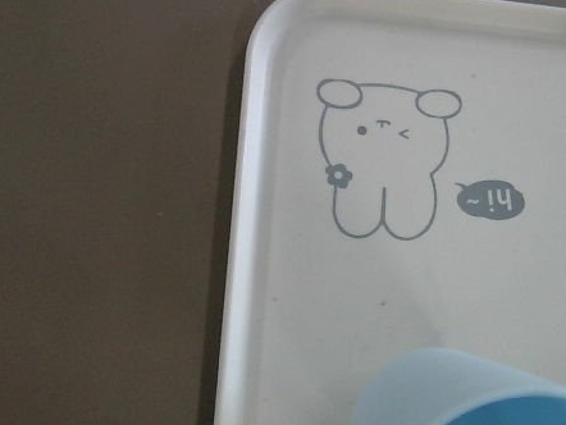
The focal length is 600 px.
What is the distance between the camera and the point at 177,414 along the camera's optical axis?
0.23 meters

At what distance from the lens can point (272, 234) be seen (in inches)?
9.11

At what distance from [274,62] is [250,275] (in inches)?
3.32

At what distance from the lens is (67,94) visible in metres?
0.23

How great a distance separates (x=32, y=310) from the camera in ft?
0.74

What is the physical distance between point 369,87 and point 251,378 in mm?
122

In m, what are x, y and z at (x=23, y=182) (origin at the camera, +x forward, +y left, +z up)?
(0.227, 0.096, 0.011)

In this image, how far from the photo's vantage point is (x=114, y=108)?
23.1 centimetres

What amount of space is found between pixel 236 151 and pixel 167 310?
66 mm

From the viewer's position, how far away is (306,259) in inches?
9.13

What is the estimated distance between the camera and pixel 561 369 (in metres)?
0.24

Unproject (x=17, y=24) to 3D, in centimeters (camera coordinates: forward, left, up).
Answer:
(23.1, 10.2, 7.2)

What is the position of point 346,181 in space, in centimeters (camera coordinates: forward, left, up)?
(23.5, -2.5, 1.2)

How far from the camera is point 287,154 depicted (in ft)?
0.77

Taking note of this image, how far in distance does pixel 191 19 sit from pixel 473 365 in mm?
174

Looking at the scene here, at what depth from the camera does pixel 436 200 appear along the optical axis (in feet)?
0.78

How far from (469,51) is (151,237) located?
149 mm

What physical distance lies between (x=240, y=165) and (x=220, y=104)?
1.09 inches
